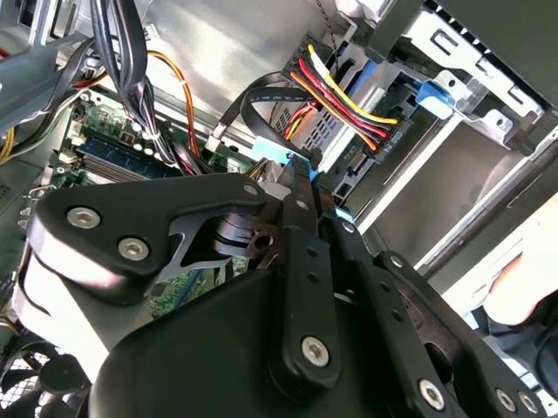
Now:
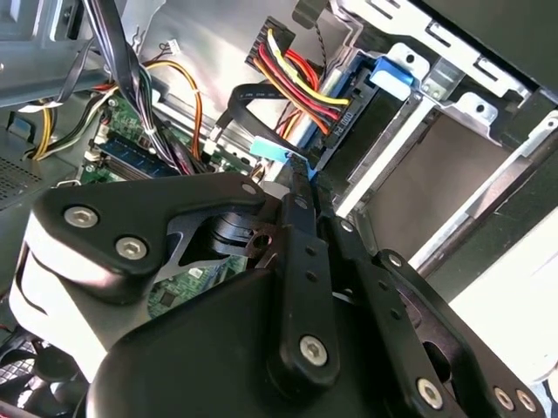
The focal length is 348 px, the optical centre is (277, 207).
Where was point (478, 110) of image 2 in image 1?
[498, 123]
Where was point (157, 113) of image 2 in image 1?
hidden
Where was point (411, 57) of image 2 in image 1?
[452, 81]
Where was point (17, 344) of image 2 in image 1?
[14, 364]
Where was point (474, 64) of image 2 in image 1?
[508, 92]
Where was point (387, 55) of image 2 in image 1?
[433, 80]
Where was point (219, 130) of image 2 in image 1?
[223, 128]
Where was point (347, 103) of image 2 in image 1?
[396, 122]
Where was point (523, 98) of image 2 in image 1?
[537, 116]
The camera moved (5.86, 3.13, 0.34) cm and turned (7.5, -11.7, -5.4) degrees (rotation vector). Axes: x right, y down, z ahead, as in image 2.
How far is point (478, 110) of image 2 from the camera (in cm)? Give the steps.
In image 1: (498, 123)
Lens distortion: small
Without the rotation = (498, 123) rotated by (-7.5, 11.7, 5.4) degrees = (614, 188)
Parallax in x = 614 - 478 = 136 px
Pixels from centre = 614 - 277 = 337 px
Depth = (focal length * move right - pixels from centre * move ahead) / parallax = (348 * 5.86 - 337 * 0.34) / 136 = (2039.28 - 114.58) / 136 = 1924.7 / 136 = 14.2 cm
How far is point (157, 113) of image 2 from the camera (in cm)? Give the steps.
In image 1: hidden, so can't triangulate
Depth by eye ≈ 31.0 cm
